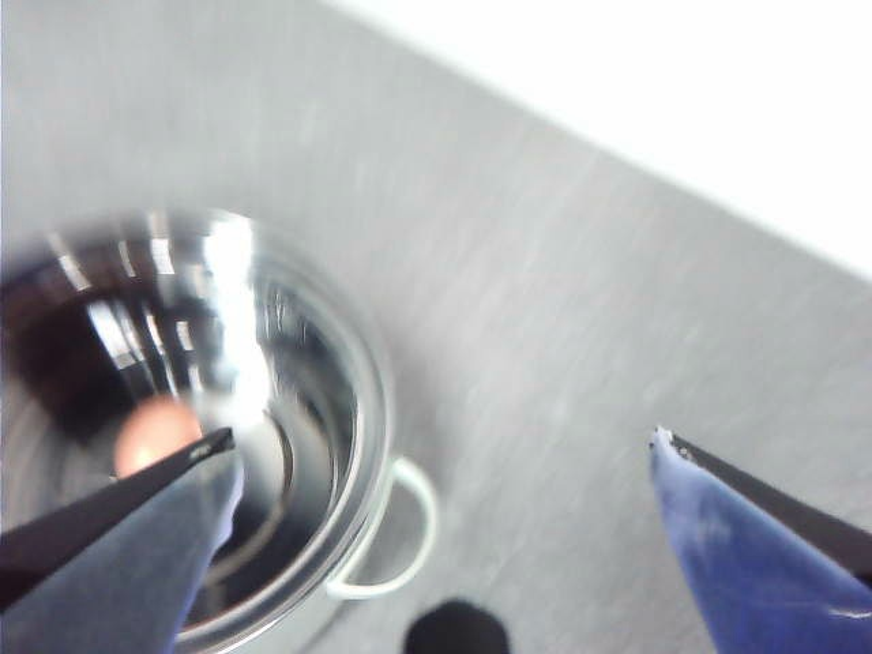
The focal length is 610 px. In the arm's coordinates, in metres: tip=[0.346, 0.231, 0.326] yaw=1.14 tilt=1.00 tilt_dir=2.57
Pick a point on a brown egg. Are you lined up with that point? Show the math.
Brown egg: at (153, 433)
Where the gripper would land, going straight down: (329, 652)
Offset right in the picture ≈ -0.116 m
Offset up in the picture ≈ 0.094 m
Picture right, in the arm's axes = (cos(yaw), sin(yaw)) = (cos(1.14), sin(1.14)) = (0.418, 0.909)
Picture up, in the arm's axes = (-sin(yaw), cos(yaw)) = (-0.909, 0.418)
Move = offset right * picture right + offset up * picture up = -0.116 * (0.418, 0.909) + 0.094 * (-0.909, 0.418) = (-0.134, -0.066) m
Target = tip + move = (0.346, 0.231) + (-0.134, -0.066) = (0.212, 0.165) m
Distance to move = sqrt((-0.134)^2 + (-0.066)^2) = 0.149 m
Lined up (within 0.02 m)? 0.149 >= 0.02, so no
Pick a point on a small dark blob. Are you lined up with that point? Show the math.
Small dark blob: at (455, 628)
Where the gripper would land, going straight down: (329, 652)
Offset right in the picture ≈ 0.080 m
Offset up in the picture ≈ 0.015 m
Picture right, in the arm's axes = (cos(yaw), sin(yaw)) = (cos(1.14), sin(1.14)) = (0.418, 0.909)
Picture up, in the arm's axes = (-sin(yaw), cos(yaw)) = (-0.909, 0.418)
Move = offset right * picture right + offset up * picture up = 0.080 * (0.418, 0.909) + 0.015 * (-0.909, 0.418) = (0.020, 0.079) m
Target = tip + move = (0.346, 0.231) + (0.020, 0.079) = (0.366, 0.310) m
Distance to move = sqrt(0.020^2 + 0.079^2) = 0.081 m
Lined up (within 0.02 m)? 0.081 >= 0.02, so no
